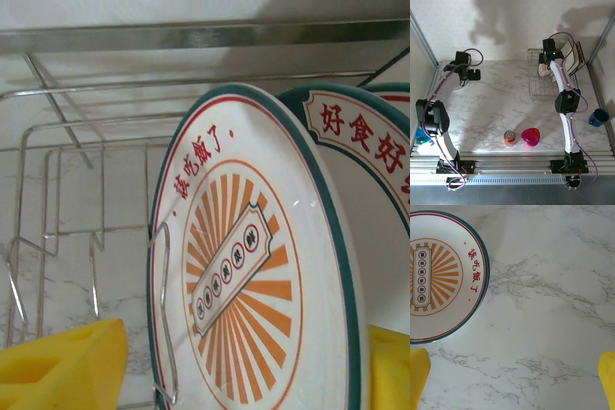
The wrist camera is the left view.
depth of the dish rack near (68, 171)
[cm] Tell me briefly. The distance from the camera to the dish rack near (68, 171) is 27.1 cm.
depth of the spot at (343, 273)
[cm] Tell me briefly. The distance from the camera to the spot at (343, 273) is 7.3 cm.
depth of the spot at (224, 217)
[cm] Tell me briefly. The distance from the camera to the spot at (224, 217) is 15.4 cm.
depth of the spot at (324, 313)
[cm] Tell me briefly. The distance from the camera to the spot at (324, 313) is 8.7 cm.
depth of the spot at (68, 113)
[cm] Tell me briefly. The distance from the camera to the spot at (68, 113) is 23.2 cm.
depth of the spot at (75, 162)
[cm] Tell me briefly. The distance from the camera to the spot at (75, 162) is 27.3 cm.
